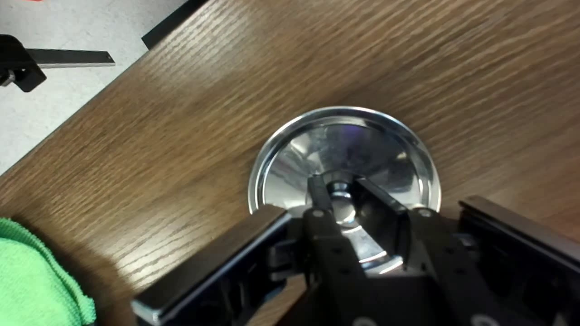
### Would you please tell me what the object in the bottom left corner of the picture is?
It looks like a bright green cloth or towel.

### From the viewpoint of this shot, is the spot at pixel (50, 278) under 20 in away? Reply YES or NO.
YES.

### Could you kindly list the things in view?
In view are a round shiny metal lid, a brown wood-grain surface, a green cloth, a black gripper, a pale speckled floor and some black parts at the top left.

### Tell me how far into the scene the knob near (344, 211) sits, measured from the camera.
6.7 in.

### distance from the knob near (344, 211) to the spot at pixel (474, 285)?
3.6 in.

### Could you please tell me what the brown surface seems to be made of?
It seems to be made of wood, or a material with a wood-grain finish.

